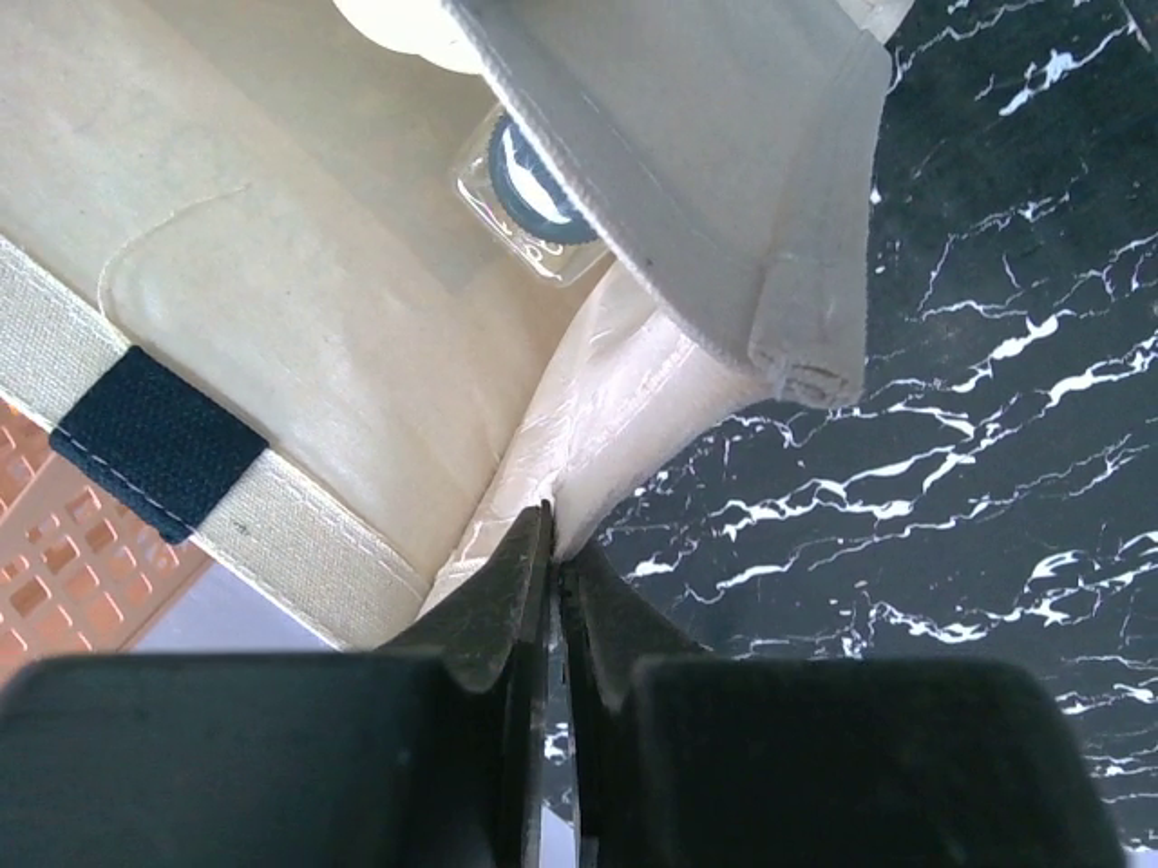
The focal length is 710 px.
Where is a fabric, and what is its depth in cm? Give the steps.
Pixel: (163, 447)
Opposite edges: (91, 388), (223, 496)
Apparent size = √((223 − 91)² + (496 − 388)²) = 171 px
Actual size ≈ 3.9 cm
Distance from the camera = focal length × actual size / apparent size = 710 × 3.9 / 171 = 16.2 cm
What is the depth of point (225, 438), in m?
0.171
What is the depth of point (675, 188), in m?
0.097
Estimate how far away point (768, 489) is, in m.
0.416
